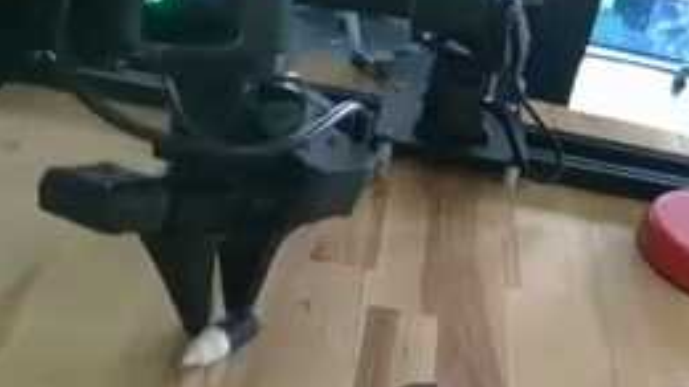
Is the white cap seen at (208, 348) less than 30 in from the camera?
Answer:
yep
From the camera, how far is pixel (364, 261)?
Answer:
approximately 23.0 in
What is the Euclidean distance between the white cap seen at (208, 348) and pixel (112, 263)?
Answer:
approximately 4.2 in
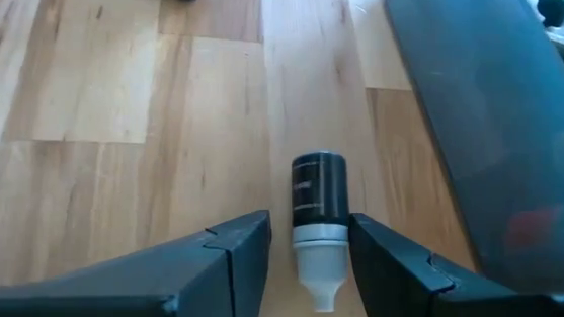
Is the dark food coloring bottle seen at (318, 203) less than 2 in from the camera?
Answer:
nope
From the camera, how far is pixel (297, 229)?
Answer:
approximately 4.0 in
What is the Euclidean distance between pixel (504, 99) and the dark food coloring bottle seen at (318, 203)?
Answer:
approximately 2.7 in
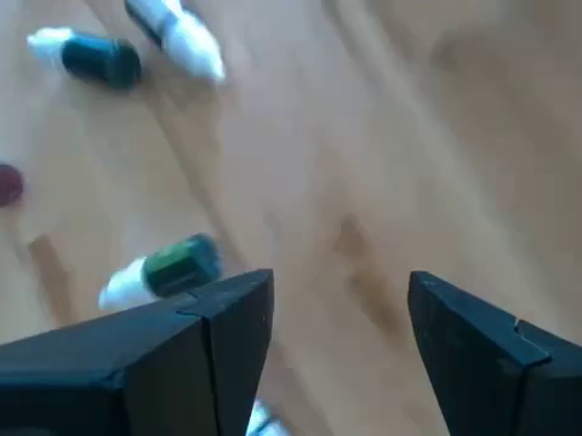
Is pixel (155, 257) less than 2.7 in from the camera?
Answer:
nope
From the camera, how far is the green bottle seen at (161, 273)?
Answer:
approximately 5.9 in
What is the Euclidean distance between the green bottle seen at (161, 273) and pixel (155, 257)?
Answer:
approximately 0.3 in
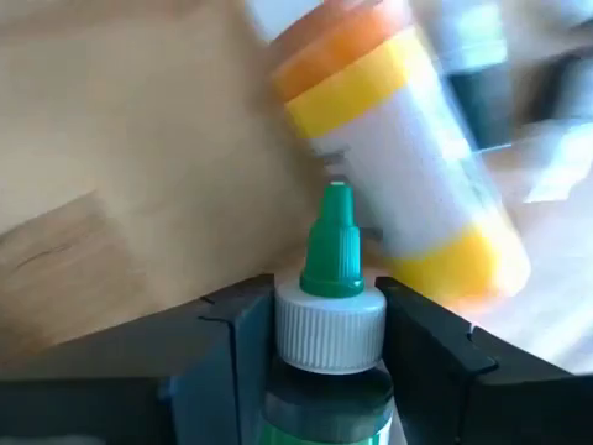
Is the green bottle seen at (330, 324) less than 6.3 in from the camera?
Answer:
yep
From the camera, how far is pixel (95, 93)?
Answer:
approximately 4.1 in
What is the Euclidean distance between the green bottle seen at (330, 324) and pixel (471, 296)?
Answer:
approximately 1.6 in
